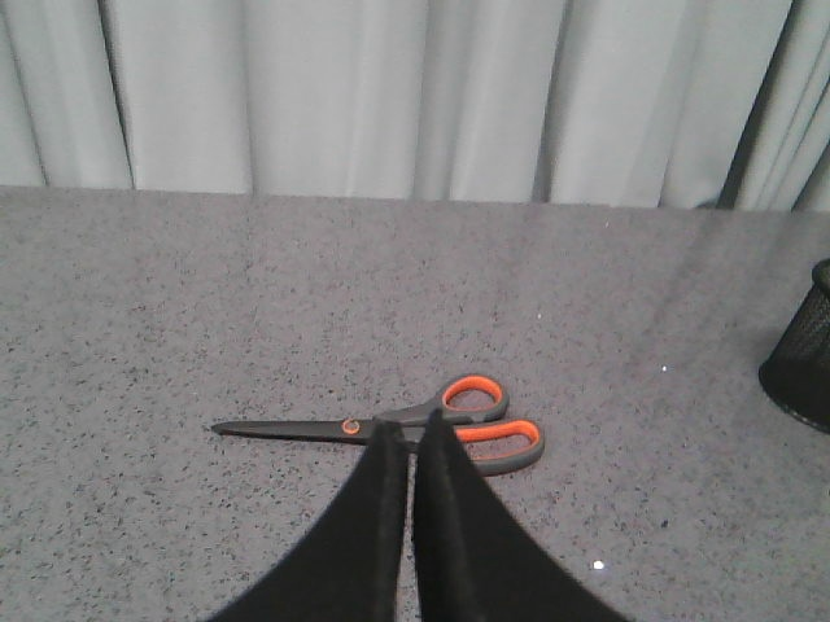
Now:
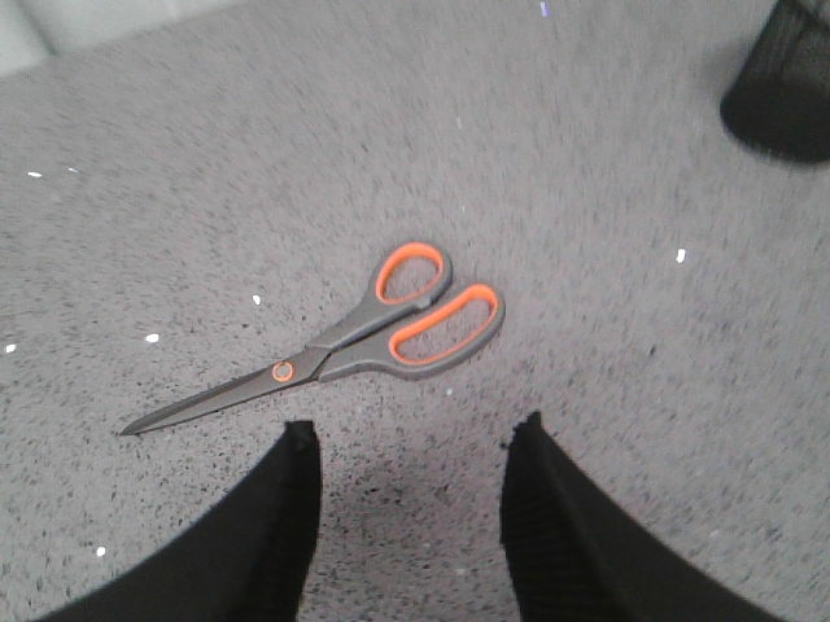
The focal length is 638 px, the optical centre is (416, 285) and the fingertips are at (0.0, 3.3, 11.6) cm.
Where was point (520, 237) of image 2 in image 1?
[570, 405]
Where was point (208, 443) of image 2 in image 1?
[272, 459]
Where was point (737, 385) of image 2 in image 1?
[735, 576]
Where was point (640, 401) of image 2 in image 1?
[644, 557]
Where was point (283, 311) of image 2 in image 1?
[363, 391]
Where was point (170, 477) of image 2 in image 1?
[233, 472]
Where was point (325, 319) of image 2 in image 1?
[394, 407]
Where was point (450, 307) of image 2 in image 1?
[498, 430]
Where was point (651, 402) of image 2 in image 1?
[654, 562]
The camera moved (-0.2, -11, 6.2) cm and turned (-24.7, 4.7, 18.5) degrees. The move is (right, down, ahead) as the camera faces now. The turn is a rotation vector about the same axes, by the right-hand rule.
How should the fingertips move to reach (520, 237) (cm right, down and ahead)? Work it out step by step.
Match in image 1: (570, 405)
Lens distortion: small
Without the rotation = (570, 405) rotated by (24.7, -4.7, -18.5) degrees = (504, 82)
Shift in y = 82 - 237 = -155 px
Pixels from centre = 82 - 285 = -203 px
Depth = (focal length * move down - pixels from centre * move ahead) / shift = (638 * (-11) - (-203) * 6.2) / (-155) = (-7018 - (-1258.6)) / (-155) = -5759.4 / (-155) = 37.2 cm
Right of the camera = (x - centre x) * depth / focal length = (520 - 416) * 37.2 / 638 = 6.1 cm
Down from the camera = (y - centre y) * depth / focal length = (237 - 285) * 37.2 / 638 = -2.8 cm
Offset = (right, down, depth) - fingertips = (6.1, -2.8, 37.2) - (0.0, 3.3, 11.6) = (6.1, -6.1, 25.6) cm
Between the fingers? no
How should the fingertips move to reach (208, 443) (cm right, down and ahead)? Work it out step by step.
Match in image 1: (272, 459)
Lens distortion: small
Without the rotation = (272, 459) rotated by (24.7, -4.7, -18.5) degrees = (240, 229)
Shift in y = 229 - 443 = -214 px
Pixels from centre = 229 - 285 = -56 px
Depth = (focal length * move down - pixels from centre * move ahead) / shift = (638 * (-11) - (-56) * 6.2) / (-214) = (-7018 - (-347.2)) / (-214) = -6670.8 / (-214) = 31.2 cm
Right of the camera = (x - centre x) * depth / focal length = (208 - 416) * 31.2 / 638 = -10.2 cm
Down from the camera = (y - centre y) * depth / focal length = (443 - 285) * 31.2 / 638 = 7.7 cm
Offset = (right, down, depth) - fingertips = (-10.2, 7.7, 31.2) - (0.0, 3.3, 11.6) = (-10.2, 4.4, 19.6) cm
Between the fingers? no
